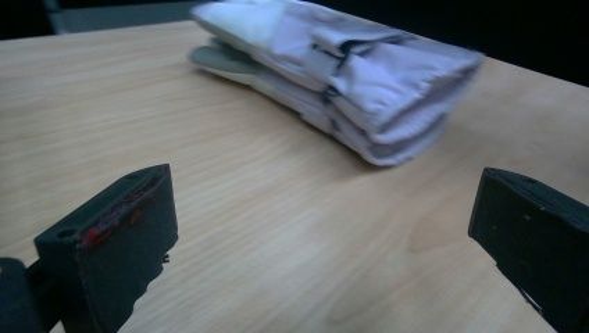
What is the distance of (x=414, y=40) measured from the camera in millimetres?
207

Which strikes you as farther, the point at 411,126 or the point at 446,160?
the point at 446,160

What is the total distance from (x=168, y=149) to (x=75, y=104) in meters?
0.11

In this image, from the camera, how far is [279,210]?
0.17 m

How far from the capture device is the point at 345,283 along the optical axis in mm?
138

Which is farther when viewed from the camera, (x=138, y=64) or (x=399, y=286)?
(x=138, y=64)

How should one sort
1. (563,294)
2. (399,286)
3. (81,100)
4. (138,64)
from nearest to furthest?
(563,294) → (399,286) → (81,100) → (138,64)

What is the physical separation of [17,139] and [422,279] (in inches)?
10.73

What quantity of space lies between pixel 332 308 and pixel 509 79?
366mm

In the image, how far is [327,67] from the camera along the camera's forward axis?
0.20 metres

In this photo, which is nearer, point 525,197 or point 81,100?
point 525,197

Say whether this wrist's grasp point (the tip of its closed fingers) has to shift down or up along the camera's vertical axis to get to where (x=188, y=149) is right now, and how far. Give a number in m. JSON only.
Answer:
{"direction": "up", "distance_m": 0.020}

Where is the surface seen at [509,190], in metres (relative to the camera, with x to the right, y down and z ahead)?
(0.054, 0.006, 0.075)

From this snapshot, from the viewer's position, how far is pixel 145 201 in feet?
0.23

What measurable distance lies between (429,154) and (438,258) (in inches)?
3.78

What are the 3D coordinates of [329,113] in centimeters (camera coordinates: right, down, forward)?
(2.5, -3.8, 21.3)

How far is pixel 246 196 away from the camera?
0.589 feet

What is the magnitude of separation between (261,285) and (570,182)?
223 mm

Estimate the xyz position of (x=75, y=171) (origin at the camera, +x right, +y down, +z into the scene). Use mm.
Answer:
(-137, 3, 186)

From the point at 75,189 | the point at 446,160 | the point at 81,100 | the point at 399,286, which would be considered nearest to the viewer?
the point at 399,286

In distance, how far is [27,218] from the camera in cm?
15.6

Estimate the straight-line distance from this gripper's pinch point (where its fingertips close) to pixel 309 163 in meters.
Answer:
0.10

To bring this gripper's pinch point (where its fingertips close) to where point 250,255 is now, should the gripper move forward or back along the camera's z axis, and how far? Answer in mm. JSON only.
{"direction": "forward", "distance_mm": 34}

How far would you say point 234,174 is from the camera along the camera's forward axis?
0.19 metres

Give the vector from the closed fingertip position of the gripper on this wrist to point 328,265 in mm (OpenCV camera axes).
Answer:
(7, 40, 32)

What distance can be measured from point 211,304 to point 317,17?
0.21 m

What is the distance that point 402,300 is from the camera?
0.439ft
